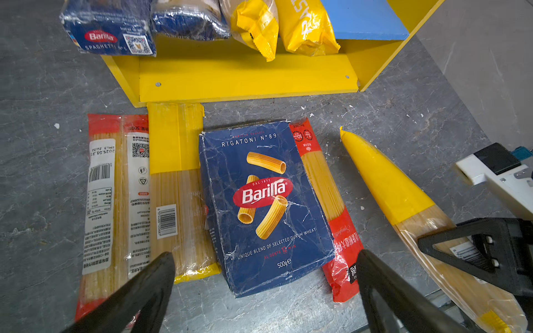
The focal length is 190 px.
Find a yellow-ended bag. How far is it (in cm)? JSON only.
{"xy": [306, 29], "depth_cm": 22.7}
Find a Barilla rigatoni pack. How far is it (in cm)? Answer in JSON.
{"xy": [269, 229], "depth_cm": 24.4}
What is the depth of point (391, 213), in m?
0.26
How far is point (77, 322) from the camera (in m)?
0.06
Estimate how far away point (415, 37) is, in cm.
63.1
